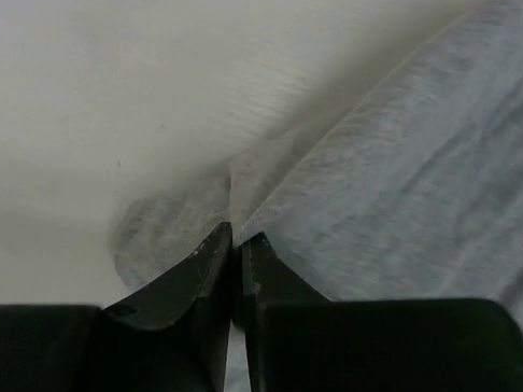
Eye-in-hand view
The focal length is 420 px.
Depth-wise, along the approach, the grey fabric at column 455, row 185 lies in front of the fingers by 2.4 inches.
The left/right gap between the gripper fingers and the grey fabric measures 4.6 inches right.
